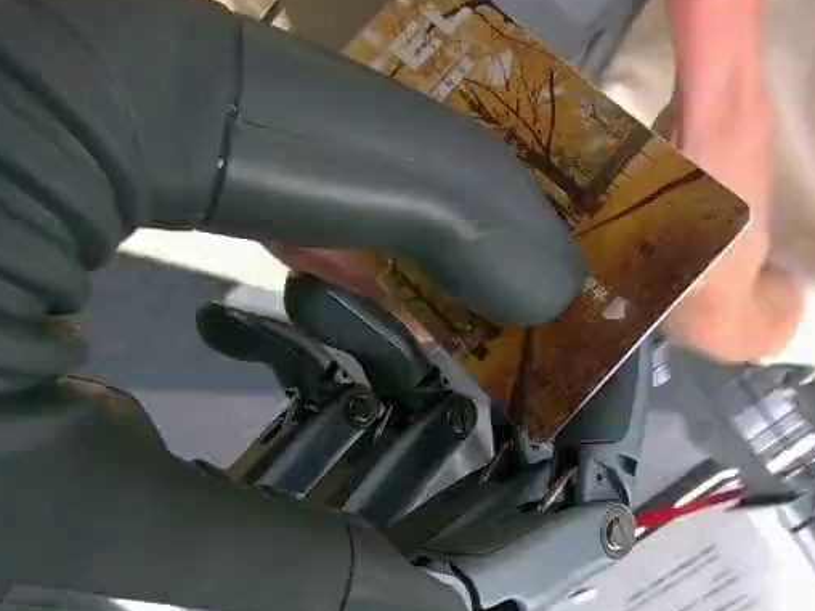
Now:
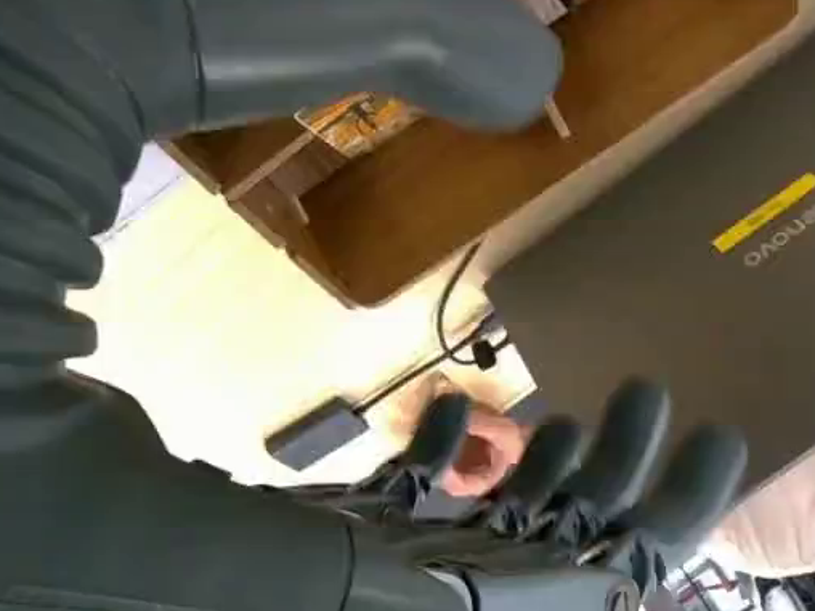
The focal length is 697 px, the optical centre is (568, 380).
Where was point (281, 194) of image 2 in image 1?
out of view
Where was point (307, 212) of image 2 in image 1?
out of view
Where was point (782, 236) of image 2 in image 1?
out of view
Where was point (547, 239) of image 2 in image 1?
out of view
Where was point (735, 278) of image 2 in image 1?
out of view
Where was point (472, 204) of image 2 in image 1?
out of view
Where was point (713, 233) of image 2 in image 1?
out of view
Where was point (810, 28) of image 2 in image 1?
out of view
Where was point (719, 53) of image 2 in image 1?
out of view
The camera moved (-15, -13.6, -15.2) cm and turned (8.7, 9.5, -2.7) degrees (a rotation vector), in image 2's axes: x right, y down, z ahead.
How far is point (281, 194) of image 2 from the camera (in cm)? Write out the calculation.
Same point in image 1: out of view, so can't triangulate
Depth ~ 26.2 cm
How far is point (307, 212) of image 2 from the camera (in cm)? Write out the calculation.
Same point in image 1: out of view, so can't triangulate
Depth ~ 26.9 cm
